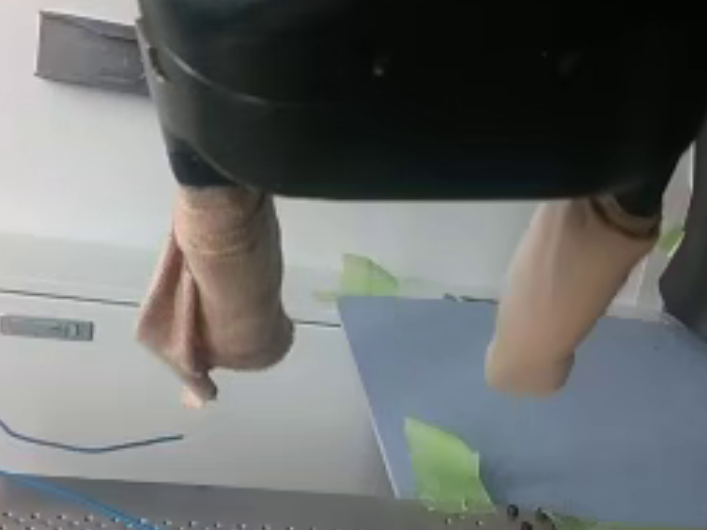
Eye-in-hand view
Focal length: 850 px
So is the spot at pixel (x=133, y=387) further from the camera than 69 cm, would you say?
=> yes
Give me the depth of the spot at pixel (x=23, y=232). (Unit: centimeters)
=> 135.1 cm
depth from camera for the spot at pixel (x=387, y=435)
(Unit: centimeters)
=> 91.9 cm
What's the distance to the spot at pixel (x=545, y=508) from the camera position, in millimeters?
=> 844 mm
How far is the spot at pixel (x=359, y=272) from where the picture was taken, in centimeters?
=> 127.3 cm
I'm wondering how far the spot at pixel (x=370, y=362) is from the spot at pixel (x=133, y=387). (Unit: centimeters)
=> 33.8 cm
